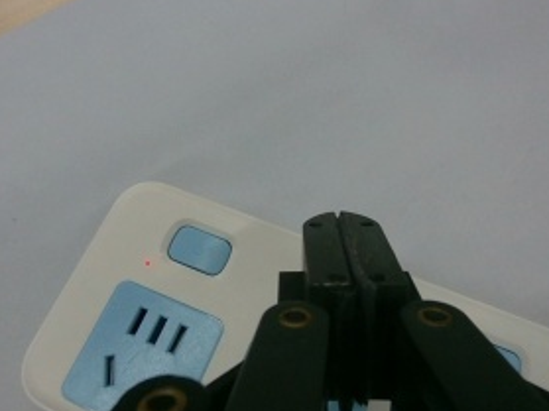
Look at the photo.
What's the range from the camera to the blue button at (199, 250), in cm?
Its depth is about 13 centimeters.
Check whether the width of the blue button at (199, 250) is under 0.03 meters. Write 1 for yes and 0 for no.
1
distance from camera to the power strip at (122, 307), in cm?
Close to 12 centimeters.
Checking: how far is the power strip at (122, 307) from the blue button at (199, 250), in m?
That's roughly 0.03 meters.
